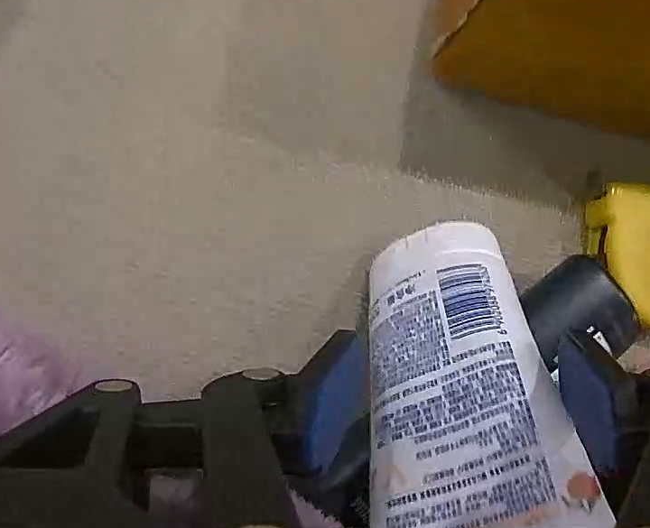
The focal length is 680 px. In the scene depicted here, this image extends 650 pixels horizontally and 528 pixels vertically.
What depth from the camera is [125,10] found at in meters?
0.197

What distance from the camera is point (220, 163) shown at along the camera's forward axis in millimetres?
195

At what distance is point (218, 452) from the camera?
3.34 inches

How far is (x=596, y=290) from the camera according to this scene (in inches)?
6.97

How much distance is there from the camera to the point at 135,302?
0.185m

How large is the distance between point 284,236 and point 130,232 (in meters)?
0.045

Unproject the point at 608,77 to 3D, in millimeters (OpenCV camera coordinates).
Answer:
(84, -56, 183)

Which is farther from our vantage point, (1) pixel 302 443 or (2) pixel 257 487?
(1) pixel 302 443

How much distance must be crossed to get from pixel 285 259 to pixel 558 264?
0.283ft

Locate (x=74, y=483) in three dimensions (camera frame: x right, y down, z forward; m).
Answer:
(-0.030, 0.026, 0.073)

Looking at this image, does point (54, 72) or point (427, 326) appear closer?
point (427, 326)

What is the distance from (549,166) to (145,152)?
0.128 m

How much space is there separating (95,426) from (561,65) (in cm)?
16.0

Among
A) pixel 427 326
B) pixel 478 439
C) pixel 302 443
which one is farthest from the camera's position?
pixel 427 326

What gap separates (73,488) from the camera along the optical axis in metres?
0.072

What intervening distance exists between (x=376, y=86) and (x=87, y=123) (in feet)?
0.297

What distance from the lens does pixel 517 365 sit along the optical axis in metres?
0.136

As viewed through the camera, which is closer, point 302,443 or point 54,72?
point 302,443

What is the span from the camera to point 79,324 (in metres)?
0.181

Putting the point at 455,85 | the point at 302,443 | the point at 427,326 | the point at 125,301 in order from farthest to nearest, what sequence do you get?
the point at 455,85 > the point at 125,301 > the point at 427,326 > the point at 302,443

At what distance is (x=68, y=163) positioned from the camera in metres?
0.187

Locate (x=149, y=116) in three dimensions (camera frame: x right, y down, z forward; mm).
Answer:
(-53, -42, 193)

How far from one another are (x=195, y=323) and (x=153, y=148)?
52 mm
